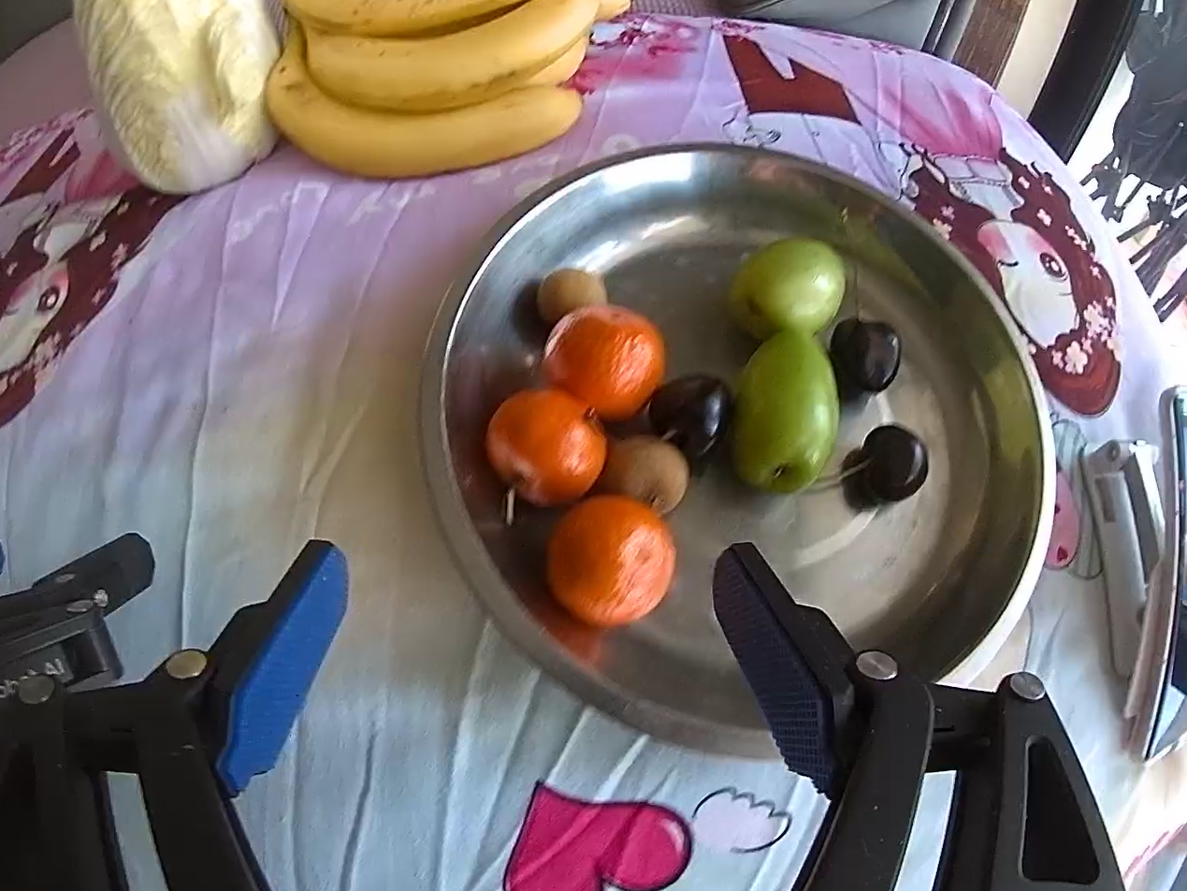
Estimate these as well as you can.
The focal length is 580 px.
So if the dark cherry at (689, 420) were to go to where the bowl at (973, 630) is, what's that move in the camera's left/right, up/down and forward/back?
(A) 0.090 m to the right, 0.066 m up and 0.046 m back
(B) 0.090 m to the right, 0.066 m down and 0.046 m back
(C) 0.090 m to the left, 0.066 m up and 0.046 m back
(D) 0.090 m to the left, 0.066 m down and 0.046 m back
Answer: B
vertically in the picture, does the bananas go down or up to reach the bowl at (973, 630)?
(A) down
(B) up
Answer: A
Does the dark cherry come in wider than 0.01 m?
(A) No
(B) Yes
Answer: B
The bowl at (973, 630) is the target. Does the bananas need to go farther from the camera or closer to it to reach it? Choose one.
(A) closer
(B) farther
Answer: A
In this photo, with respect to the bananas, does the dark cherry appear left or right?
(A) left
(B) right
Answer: B
